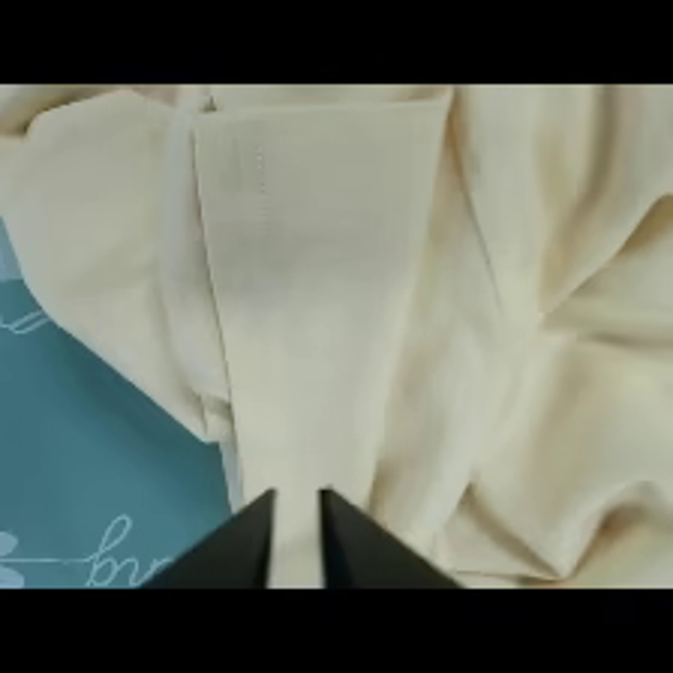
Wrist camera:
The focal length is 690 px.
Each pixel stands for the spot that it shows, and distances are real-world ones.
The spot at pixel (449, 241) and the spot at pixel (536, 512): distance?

~0.124 metres

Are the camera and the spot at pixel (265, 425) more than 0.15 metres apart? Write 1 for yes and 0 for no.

1

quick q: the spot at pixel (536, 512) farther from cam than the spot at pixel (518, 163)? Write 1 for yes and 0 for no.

1

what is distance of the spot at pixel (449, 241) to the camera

~0.272 metres

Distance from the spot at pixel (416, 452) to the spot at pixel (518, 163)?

~0.123 metres

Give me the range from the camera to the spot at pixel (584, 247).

~0.267 metres

